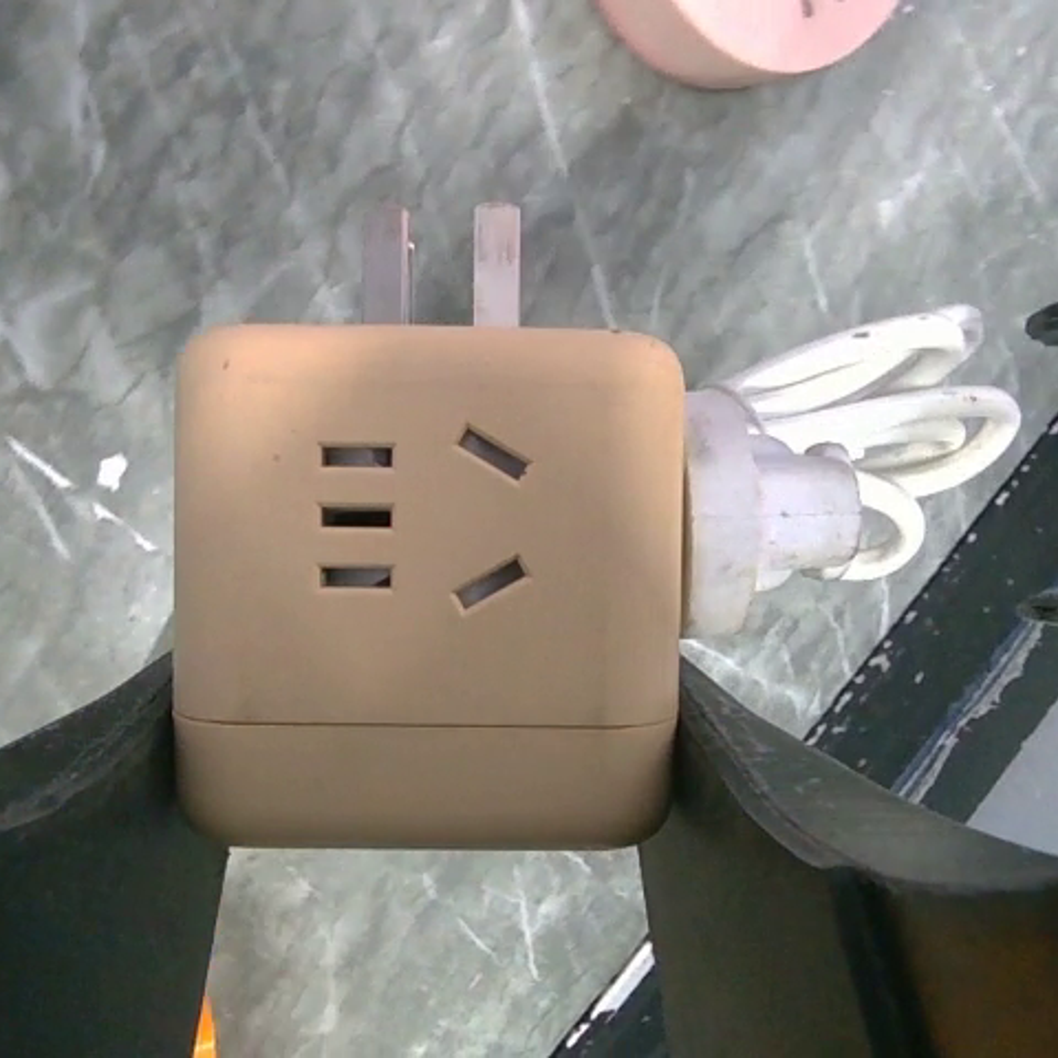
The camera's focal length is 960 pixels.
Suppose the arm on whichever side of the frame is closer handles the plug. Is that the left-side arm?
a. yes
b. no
b
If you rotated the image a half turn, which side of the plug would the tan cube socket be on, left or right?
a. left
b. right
b
